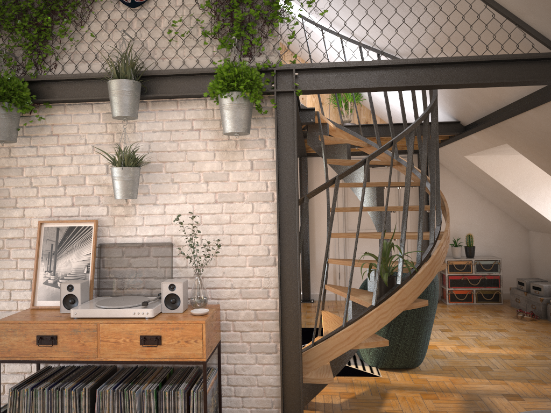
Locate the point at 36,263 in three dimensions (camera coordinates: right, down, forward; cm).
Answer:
(-160, 52, 319)

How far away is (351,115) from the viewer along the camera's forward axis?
7287mm

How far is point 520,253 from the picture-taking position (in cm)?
757

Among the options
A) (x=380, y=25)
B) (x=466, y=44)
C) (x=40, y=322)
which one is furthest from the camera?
(x=380, y=25)

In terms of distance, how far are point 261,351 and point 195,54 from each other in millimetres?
2049

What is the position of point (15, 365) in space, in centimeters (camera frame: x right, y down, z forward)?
(-179, 124, 328)

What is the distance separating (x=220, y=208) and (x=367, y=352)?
235 centimetres

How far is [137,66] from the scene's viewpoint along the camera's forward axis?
313 centimetres

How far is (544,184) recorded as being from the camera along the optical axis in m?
6.37

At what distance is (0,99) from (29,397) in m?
1.84

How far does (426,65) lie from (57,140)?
2543 millimetres

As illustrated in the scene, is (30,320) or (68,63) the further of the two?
(68,63)

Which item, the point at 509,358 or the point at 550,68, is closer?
the point at 550,68

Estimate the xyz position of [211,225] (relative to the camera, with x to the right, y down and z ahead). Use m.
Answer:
(-0.43, 0.26, 3.20)

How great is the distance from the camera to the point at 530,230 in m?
7.51

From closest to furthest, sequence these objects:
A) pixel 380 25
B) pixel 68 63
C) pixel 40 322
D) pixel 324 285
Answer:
pixel 40 322 → pixel 68 63 → pixel 324 285 → pixel 380 25

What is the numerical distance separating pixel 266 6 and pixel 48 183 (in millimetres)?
1926

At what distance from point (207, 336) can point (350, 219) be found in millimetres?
5295

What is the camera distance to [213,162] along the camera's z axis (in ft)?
10.5

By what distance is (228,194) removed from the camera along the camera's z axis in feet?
10.5

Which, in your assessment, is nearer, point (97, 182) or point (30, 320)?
point (30, 320)

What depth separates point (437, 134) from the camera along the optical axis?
4043 mm

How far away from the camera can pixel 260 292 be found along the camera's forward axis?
3161mm
